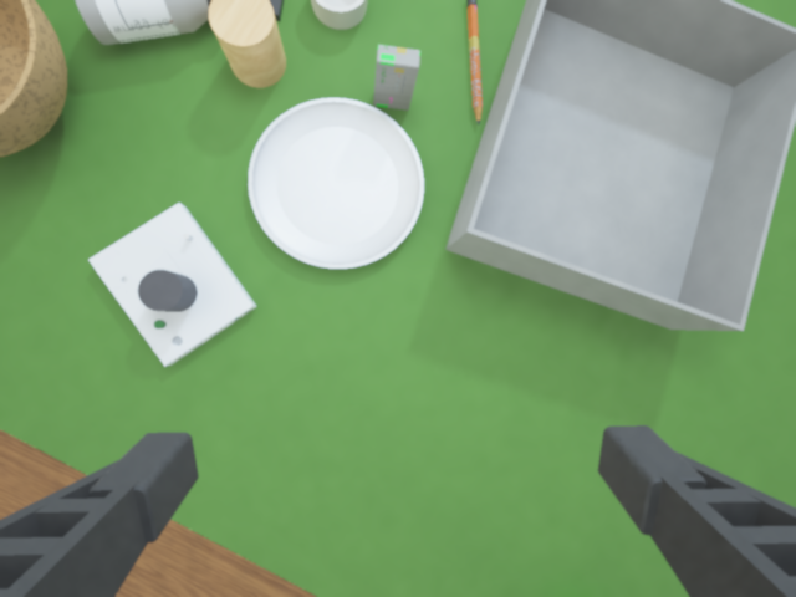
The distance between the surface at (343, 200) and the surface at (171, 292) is 6.8 inches.
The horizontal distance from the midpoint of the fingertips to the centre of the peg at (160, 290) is 7.1 inches.
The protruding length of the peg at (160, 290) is 1.3 inches.
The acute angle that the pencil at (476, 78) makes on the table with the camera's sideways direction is 87°.
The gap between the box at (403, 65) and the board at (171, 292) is 8.1 inches.
